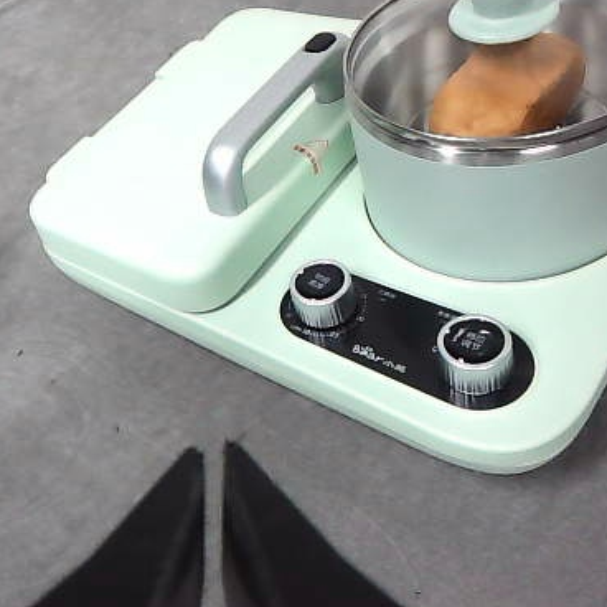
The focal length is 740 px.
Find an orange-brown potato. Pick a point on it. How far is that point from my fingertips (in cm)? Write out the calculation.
Where the fingertips would meet: at (215, 471), depth ≈ 12.3 cm
Orange-brown potato: at (517, 88), depth ≈ 35.8 cm
Ahead = object depth - fingertip depth = 35.8 - 12.3 = 23.5 cm
Right of the fingertips ≈ 14.6 cm
Down from the fingertips ≈ -12.8 cm
Total distance = √(ahead² + right² + down²) = √(23.5² + 14.6² + (-12.8)²) = 30.5 cm
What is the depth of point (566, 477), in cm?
36.4
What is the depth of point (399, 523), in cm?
37.2
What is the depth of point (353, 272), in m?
0.415
